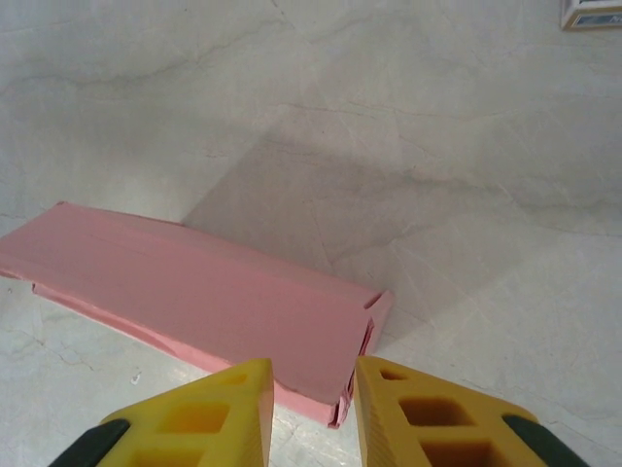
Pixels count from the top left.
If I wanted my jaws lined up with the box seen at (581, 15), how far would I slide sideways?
Right: 14.4 centimeters.
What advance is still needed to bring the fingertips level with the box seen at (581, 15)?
16.6 centimeters.
